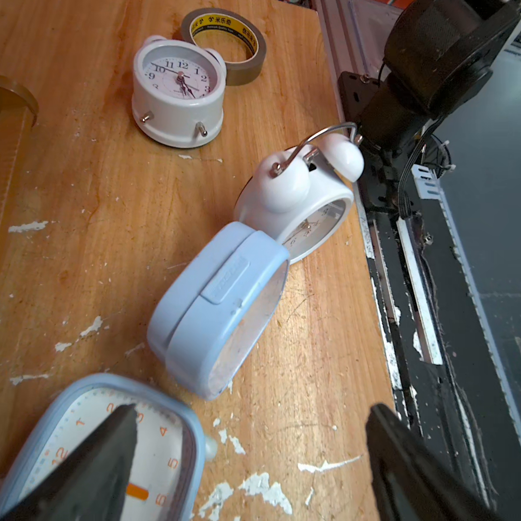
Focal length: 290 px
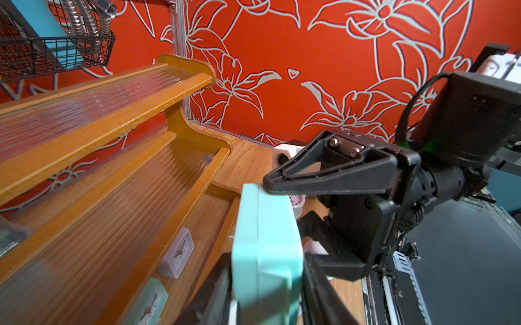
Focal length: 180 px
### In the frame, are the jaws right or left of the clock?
Right.

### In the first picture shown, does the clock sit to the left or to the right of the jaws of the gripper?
Left.

